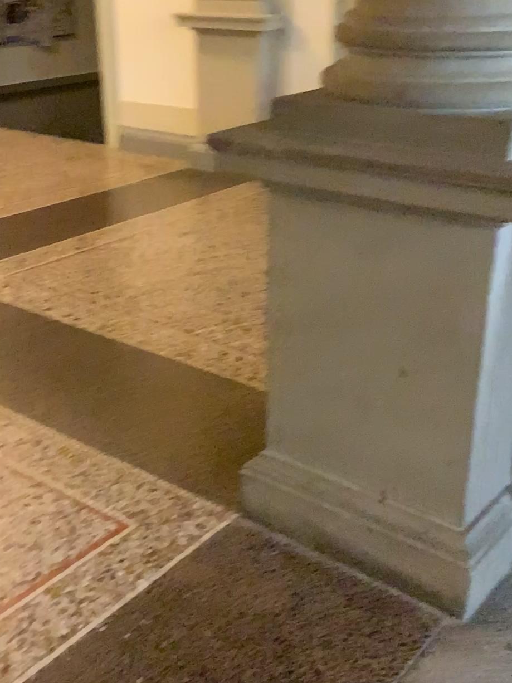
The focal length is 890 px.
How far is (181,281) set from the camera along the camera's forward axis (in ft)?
11.9

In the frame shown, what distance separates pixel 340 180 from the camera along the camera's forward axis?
1.55 m

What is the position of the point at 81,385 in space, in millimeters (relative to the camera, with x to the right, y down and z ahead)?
(-541, 136, 2720)

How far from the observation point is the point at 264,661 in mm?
1678

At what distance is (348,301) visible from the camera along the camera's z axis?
175cm

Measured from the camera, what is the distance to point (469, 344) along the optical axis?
163cm

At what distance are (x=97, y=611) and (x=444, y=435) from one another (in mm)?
786

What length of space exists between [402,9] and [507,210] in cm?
40

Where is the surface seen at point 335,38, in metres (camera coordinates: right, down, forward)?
(0.15, -0.56, 1.66)

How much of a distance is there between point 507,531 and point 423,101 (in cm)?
91

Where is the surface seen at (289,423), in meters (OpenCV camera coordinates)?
(0.07, 0.18, 1.94)

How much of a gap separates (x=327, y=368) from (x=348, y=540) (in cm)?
38

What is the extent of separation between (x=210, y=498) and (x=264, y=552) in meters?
0.25

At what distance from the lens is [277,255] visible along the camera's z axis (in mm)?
1796

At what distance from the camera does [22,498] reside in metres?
2.17

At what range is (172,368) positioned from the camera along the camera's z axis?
2839 mm

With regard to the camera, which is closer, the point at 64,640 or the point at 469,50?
the point at 469,50

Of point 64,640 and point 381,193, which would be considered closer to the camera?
point 381,193

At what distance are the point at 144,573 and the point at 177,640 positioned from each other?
22cm

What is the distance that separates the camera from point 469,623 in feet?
5.92
